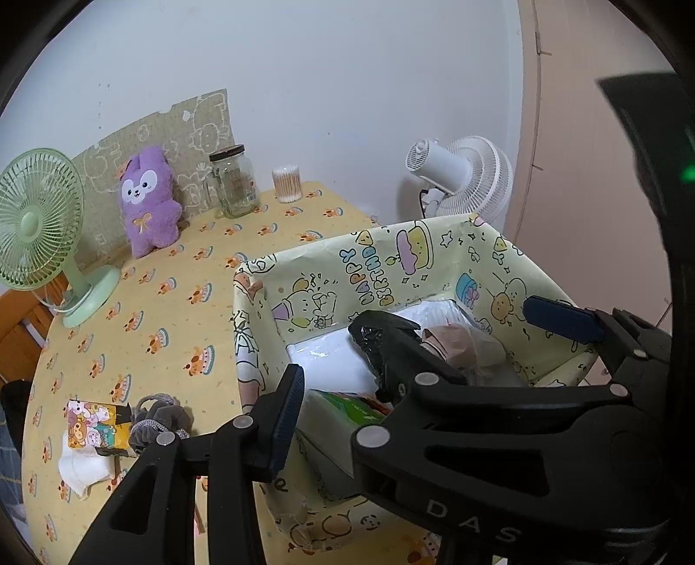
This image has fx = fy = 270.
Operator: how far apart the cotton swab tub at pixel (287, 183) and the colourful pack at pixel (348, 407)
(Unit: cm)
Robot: 48.4 centimetres
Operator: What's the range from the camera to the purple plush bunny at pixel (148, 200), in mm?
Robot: 376 millimetres
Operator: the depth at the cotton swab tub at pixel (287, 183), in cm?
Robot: 48.9 centimetres
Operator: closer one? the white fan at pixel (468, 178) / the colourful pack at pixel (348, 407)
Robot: the colourful pack
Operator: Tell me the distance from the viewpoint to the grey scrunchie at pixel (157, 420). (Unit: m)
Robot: 0.149 metres
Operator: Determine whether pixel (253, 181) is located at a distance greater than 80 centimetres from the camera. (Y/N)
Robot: N
